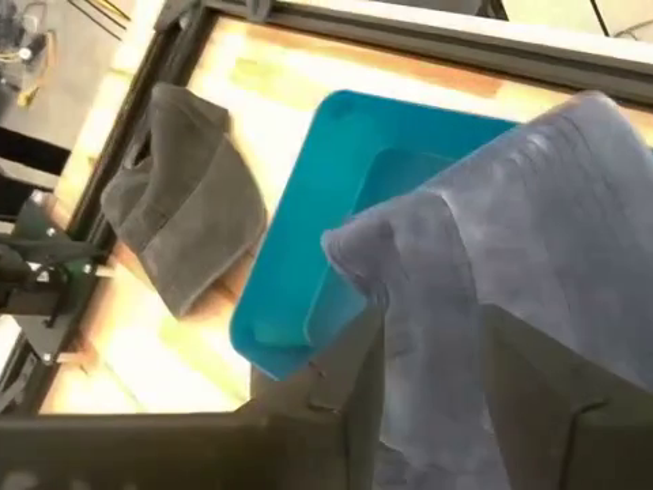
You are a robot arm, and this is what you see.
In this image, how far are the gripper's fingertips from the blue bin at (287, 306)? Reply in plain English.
The blue bin at (287, 306) lies roughly 9.0 inches from the fingertips.
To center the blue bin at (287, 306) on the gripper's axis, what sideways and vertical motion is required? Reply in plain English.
To center the blue bin at (287, 306) on the tool axis, the gripper moves 3.4 inches to the left and 3.8 inches down.
